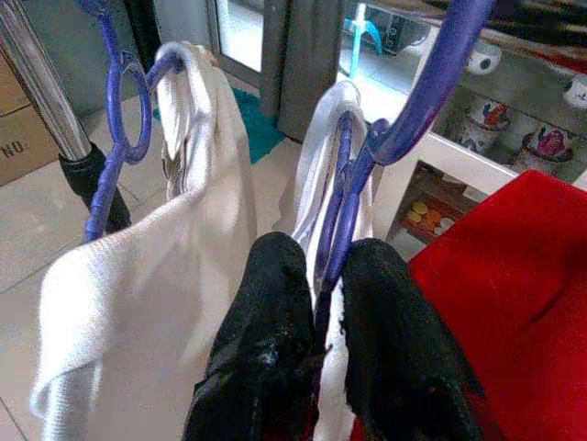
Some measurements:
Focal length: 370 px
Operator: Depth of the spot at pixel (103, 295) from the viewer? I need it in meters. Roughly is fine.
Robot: 0.12 meters
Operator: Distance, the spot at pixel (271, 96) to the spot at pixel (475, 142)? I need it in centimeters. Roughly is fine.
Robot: 70 centimeters
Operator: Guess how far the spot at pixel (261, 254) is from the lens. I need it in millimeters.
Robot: 81 millimeters
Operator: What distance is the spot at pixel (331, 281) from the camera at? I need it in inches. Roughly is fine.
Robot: 3 inches
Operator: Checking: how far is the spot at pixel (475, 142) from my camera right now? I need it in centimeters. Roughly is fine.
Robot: 72 centimeters
